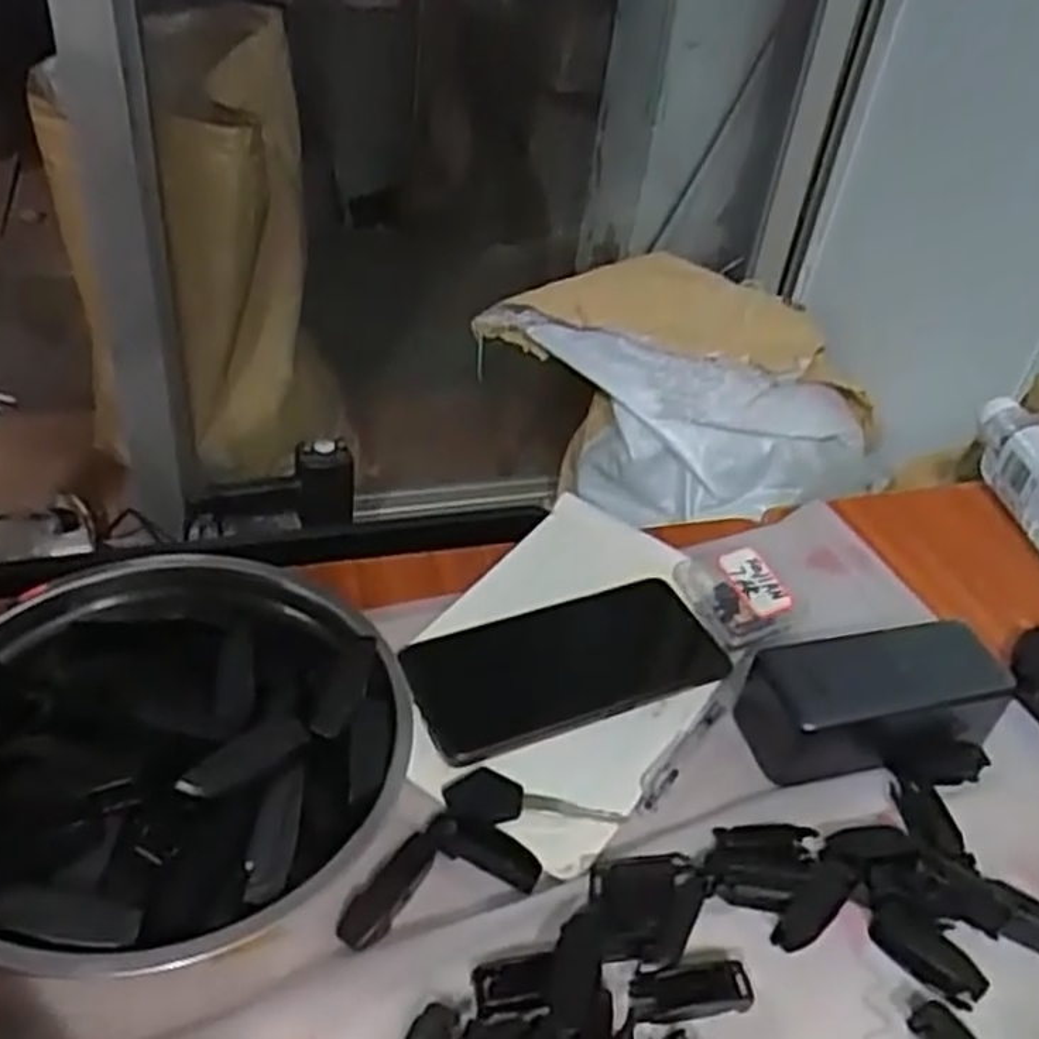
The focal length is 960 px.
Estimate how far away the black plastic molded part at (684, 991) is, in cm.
39.2
